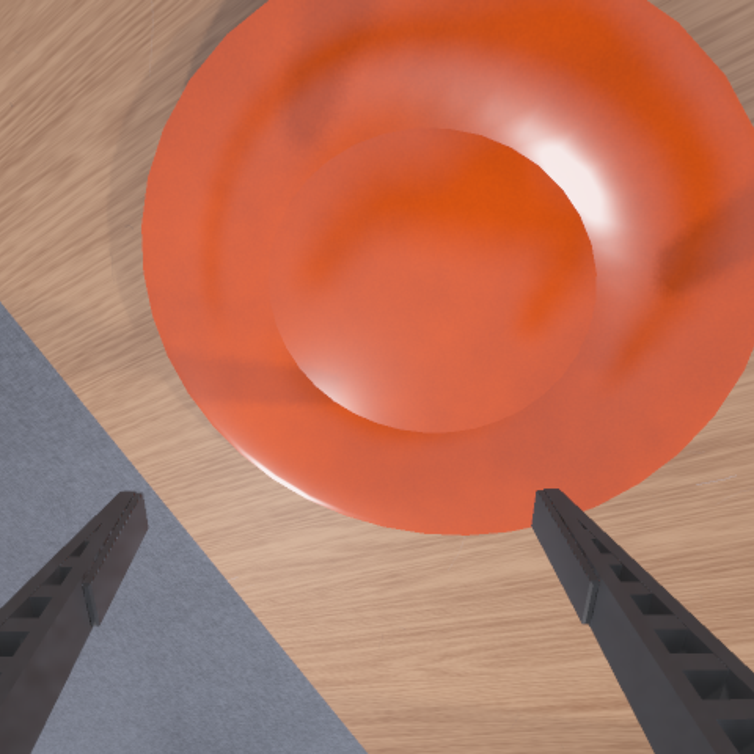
the plate at (459, 250) lateral offset from the jaws:
3.7 centimetres right
the spot at (473, 148) lateral offset from the jaws:
3.7 centimetres right
the plate at (459, 250) vertical alignment error from the gripper axis, hand camera:
5.8 centimetres up
side shift to align with the spot at (680, 547):
13.0 centimetres right
